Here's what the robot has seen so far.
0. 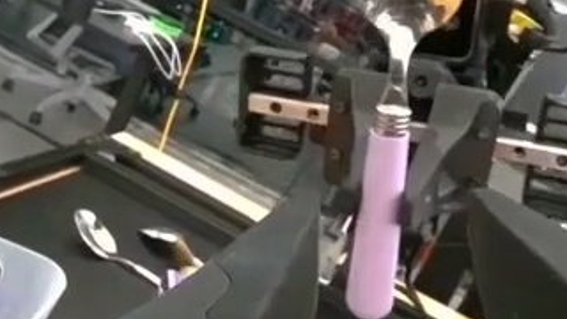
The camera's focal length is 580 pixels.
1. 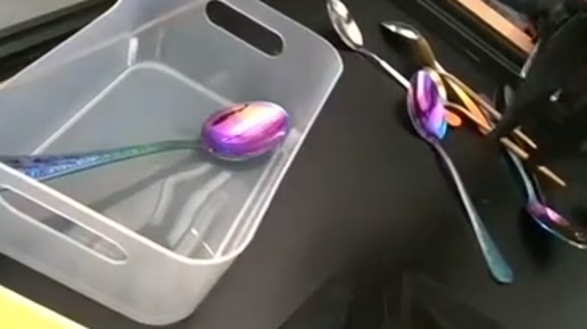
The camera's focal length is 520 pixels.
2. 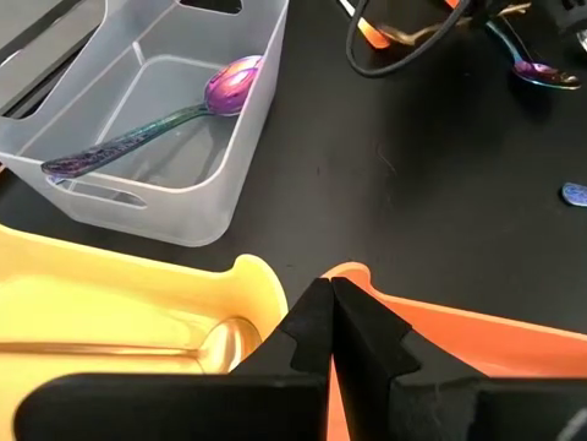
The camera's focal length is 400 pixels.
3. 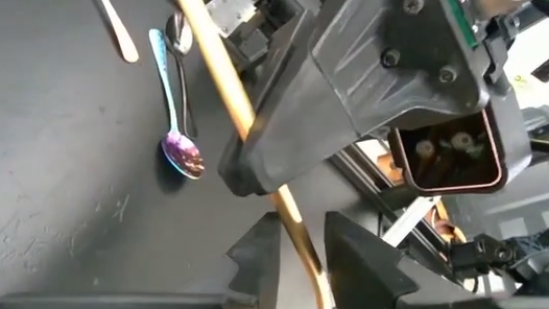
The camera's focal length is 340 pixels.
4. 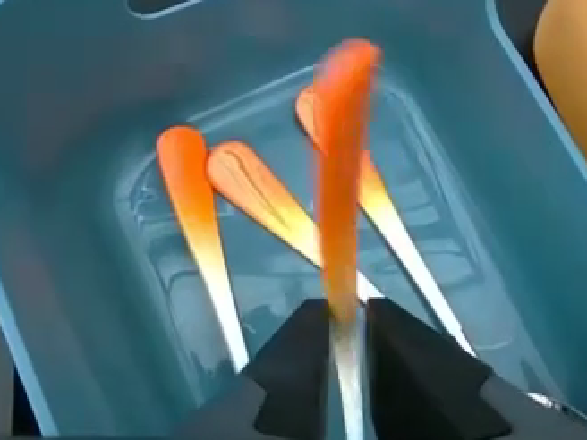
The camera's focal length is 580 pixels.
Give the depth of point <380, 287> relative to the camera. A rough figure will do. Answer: Around 0.19 m
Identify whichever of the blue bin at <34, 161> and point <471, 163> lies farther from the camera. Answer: Point <471, 163>
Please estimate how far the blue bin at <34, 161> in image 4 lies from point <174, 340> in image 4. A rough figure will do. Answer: Around 0.07 m
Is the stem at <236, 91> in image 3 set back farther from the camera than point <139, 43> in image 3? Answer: No
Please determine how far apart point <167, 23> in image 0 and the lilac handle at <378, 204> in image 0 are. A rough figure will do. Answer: Around 2.25 m
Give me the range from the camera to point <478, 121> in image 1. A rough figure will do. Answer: Around 0.50 m
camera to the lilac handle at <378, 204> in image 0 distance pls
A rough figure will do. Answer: Around 0.20 m
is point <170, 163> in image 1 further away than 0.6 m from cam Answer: No
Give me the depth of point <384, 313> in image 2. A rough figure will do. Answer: Around 0.08 m
